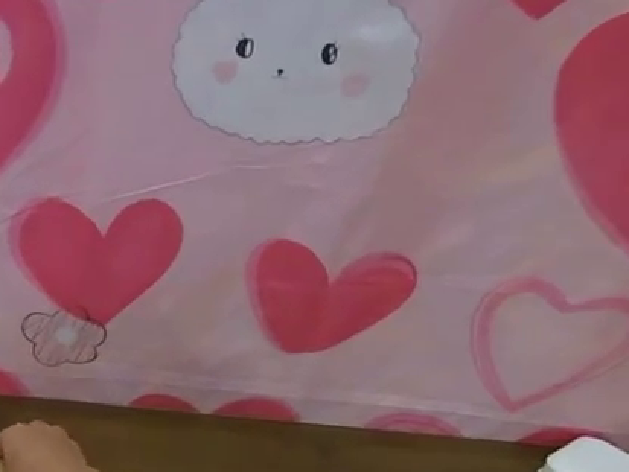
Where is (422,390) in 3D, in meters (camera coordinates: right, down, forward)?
(0.107, 0.174, 0.759)

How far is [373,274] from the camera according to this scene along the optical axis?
26.96 inches

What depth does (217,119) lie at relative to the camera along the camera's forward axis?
1.963ft

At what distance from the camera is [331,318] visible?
700 mm

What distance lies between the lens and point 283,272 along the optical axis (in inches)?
26.19

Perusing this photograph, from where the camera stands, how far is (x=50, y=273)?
638 mm

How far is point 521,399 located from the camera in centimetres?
77.4

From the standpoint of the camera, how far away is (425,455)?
76.6 centimetres

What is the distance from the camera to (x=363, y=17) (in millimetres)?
569

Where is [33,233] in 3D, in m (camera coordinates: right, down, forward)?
(-0.249, -0.009, 0.615)

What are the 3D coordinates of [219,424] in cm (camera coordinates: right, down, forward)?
(-9.4, 22.0, 73.9)

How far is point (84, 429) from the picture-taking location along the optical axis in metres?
0.68

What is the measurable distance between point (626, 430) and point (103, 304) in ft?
1.79
